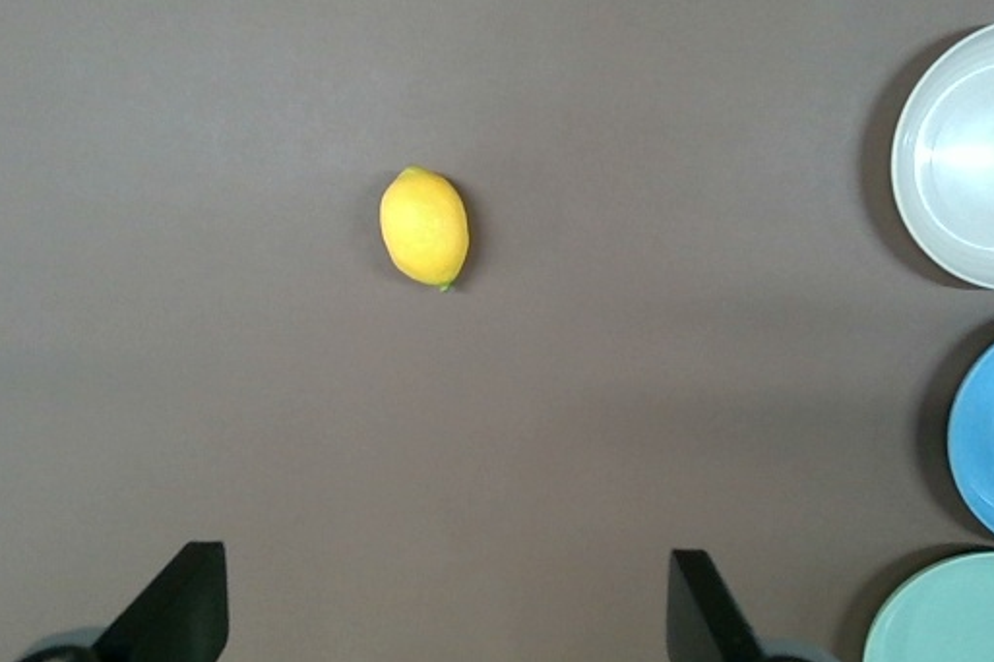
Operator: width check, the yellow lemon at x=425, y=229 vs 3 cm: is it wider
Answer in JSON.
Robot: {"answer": true}
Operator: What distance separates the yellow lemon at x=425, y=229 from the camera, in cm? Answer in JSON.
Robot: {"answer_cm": 53.9}
